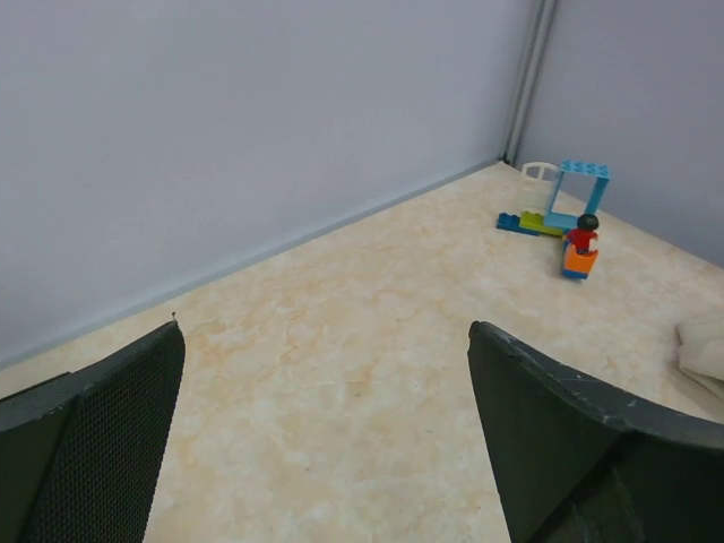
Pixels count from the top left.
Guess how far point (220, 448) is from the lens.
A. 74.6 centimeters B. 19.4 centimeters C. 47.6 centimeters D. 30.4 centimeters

C

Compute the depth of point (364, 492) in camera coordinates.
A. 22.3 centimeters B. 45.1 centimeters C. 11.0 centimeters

B

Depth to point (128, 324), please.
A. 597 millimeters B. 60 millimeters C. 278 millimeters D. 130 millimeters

A

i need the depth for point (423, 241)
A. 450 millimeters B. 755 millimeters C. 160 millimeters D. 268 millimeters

B

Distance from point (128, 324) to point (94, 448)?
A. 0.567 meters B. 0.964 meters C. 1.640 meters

A

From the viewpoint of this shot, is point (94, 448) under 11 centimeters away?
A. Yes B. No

A

